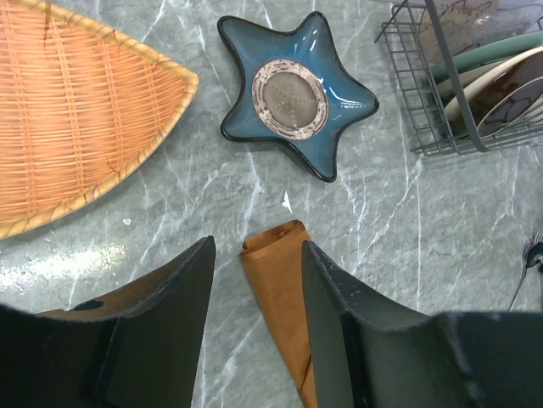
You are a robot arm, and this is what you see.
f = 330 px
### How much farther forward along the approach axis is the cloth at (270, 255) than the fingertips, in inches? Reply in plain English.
In the pointing direction, the distance still to close between the jaws and the cloth at (270, 255) is 3.8 inches.

